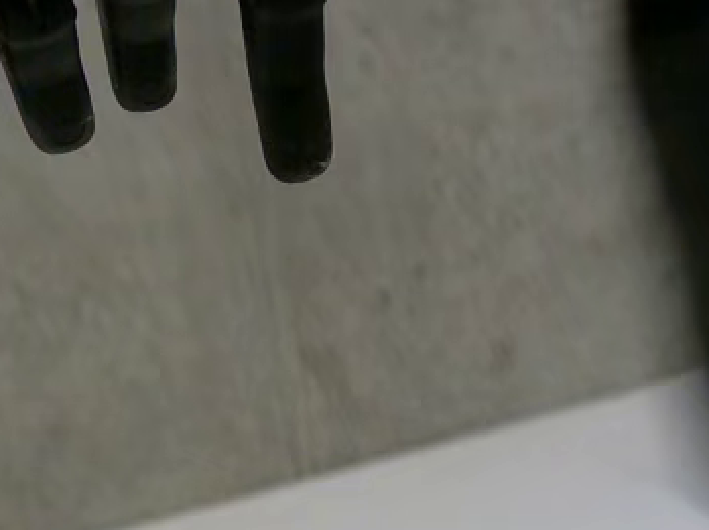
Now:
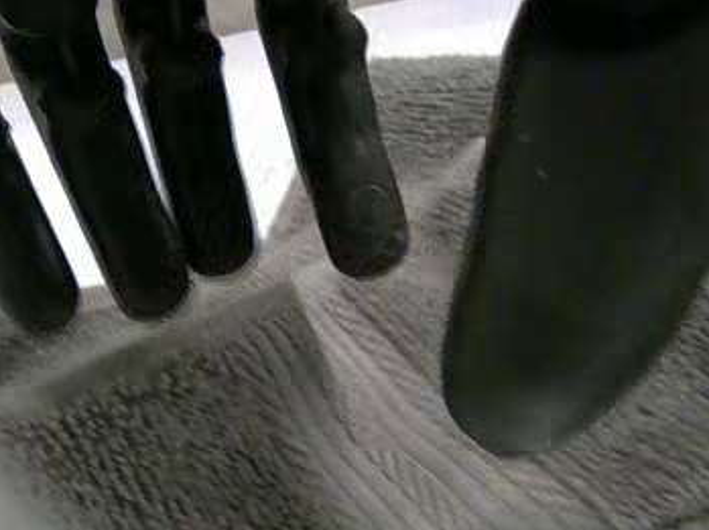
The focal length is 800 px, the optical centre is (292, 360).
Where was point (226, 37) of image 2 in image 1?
[450, 441]
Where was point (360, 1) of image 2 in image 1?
[577, 398]
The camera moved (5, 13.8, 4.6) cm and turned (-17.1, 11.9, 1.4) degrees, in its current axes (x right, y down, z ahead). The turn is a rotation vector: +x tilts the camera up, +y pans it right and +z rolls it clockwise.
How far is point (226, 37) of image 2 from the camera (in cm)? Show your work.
Same point in image 1: (450, 441)
Lens distortion: small
With the camera's turn undone = (450, 441) rotated by (17.1, -11.9, -1.4) degrees = (281, 198)
Disparity in y = 198 − 37 = 161 px
Pixels from centre = 198 − 360 = -162 px
Depth = (focal length × move down − pixels from centre × move ahead) ÷ disparity = (800 × 13.8 − (-162) × 4.6) ÷ 161 = (11040 − (-745.2)) ÷ 161 = 11785.2 ÷ 161 = 73.2 cm
